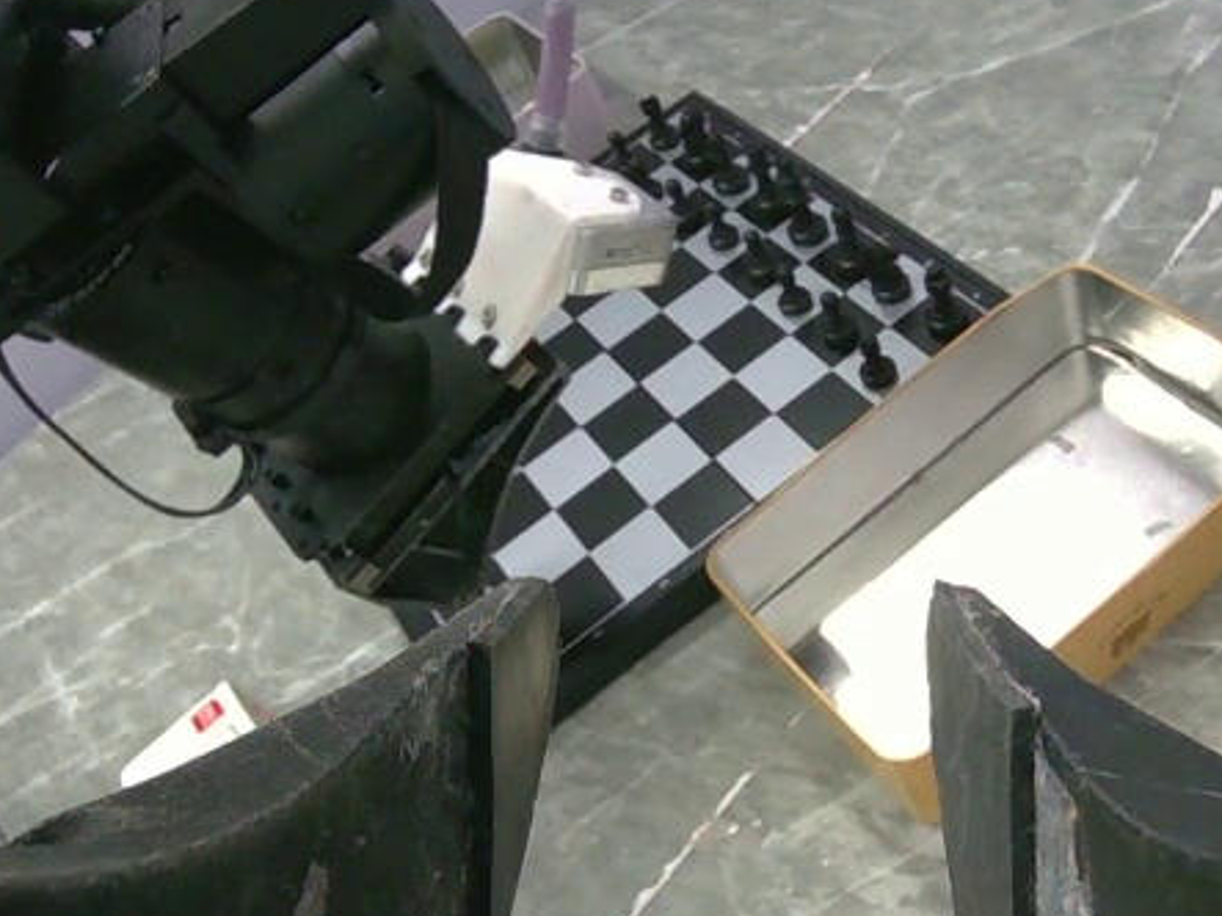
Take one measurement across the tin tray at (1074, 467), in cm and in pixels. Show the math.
Real size: about 13.0 cm
Edges: (917, 376), (1142, 645)
Size in the image = sqrt((1142 - 917)^2 + (645 - 376)^2) = 351 px
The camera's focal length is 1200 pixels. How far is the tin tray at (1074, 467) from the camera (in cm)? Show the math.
Distance from the camera = focal length * real size / size in the image = 1200 * 13.0 / 351 = 44.4 cm
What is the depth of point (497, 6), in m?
0.826
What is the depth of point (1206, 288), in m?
0.500
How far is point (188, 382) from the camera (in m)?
0.314
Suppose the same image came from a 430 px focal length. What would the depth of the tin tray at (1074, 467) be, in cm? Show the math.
Distance from the camera = focal length * real size / size in the image = 430 * 13.0 / 351 = 15.9 cm
